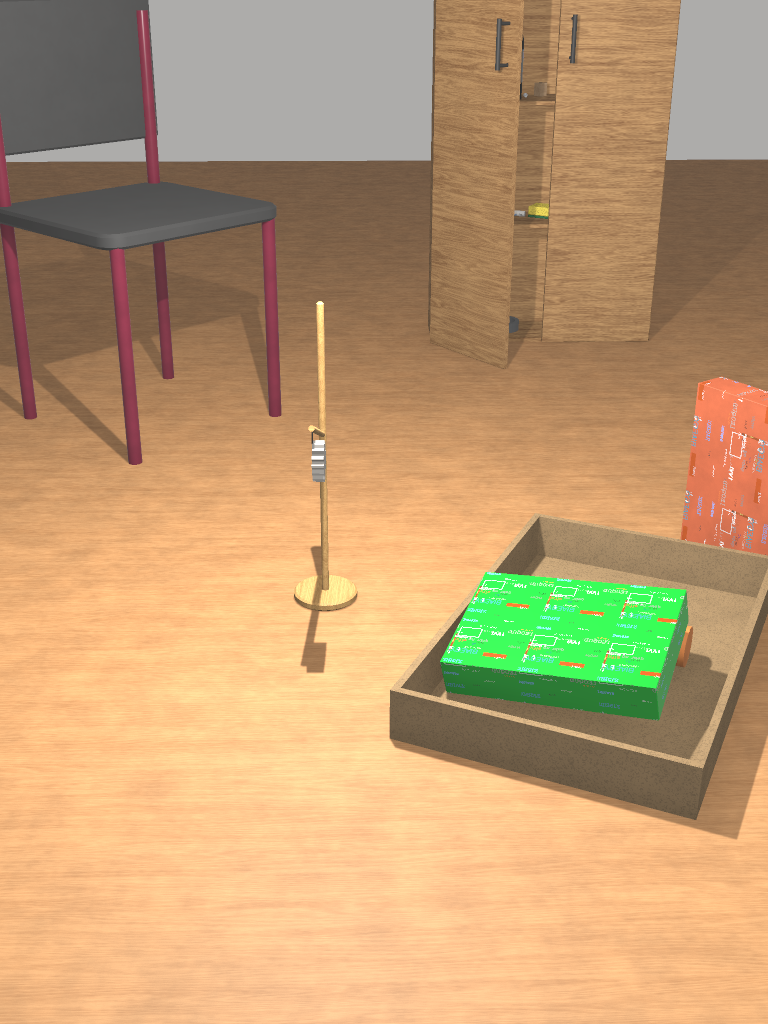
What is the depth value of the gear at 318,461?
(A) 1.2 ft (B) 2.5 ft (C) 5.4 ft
(C) 5.4 ft
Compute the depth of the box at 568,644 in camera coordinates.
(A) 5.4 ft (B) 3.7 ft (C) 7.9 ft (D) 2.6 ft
(A) 5.4 ft
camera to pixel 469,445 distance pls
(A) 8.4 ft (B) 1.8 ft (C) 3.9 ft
(A) 8.4 ft
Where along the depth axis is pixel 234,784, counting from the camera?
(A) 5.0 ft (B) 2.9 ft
(A) 5.0 ft
